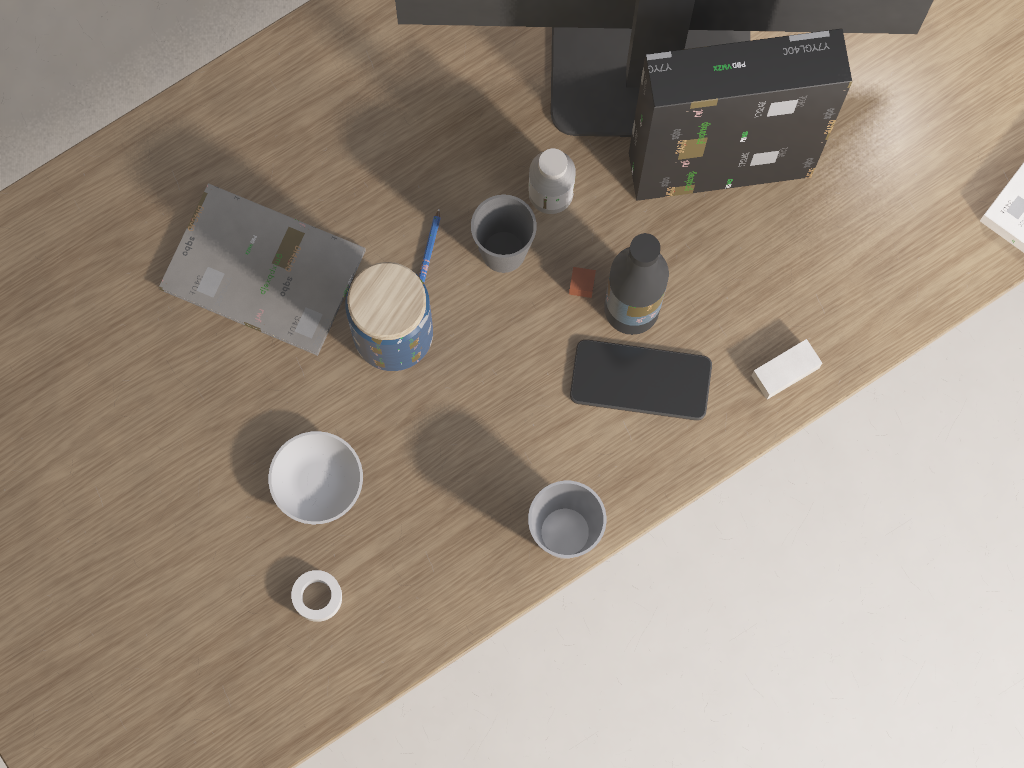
The depth of the spot at (462,574) is 2.37 metres.
The 3D distance between the block at (582,282) and the book at (262,269) comes to 0.35 metres.
The book at (262,269) is at a depth of 2.43 metres.
As the crow flies, the bottle at (551,181) to the spot at (336,479) is 0.39 metres.
The camera is separated from the block at (582,282) by 2.41 metres.
From the viewpoint of this photo, the bottle at (551,181) is 2.37 metres away.
Measured from the camera, the spot at (271,475) is 2.36 metres away.
Measured in 3D, the distance from the spot at (703,390) to the spot at (271,475) is 0.47 metres.
